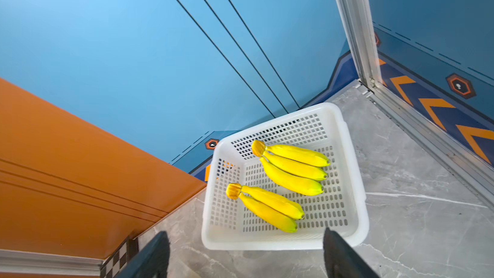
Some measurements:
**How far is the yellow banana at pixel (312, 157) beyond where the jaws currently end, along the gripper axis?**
About 0.323 m.

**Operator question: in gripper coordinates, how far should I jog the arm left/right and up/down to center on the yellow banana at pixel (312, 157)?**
You'd move 0.146 m to the right and 0.177 m down.

